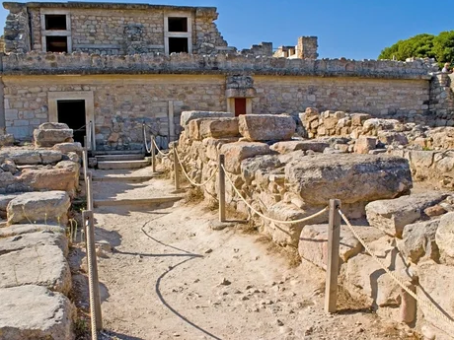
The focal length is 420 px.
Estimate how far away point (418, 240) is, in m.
2.727
